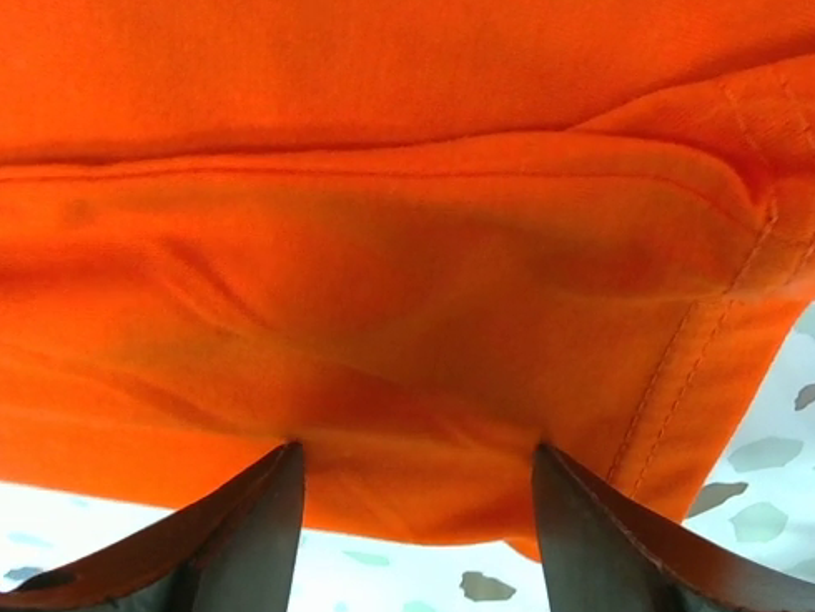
The gap between the jaw tips and the orange cloth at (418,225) is about 2.3 inches.
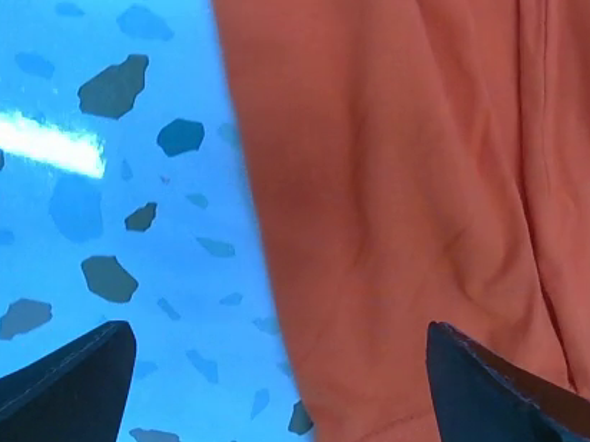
The gap between the jaw tips and the cloth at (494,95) is about 4.7 inches.
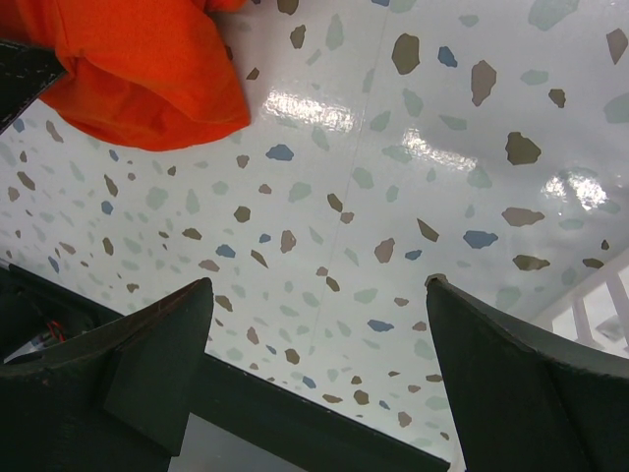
The gap between the jaw tips and the orange cloth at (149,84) is about 5.5 inches.
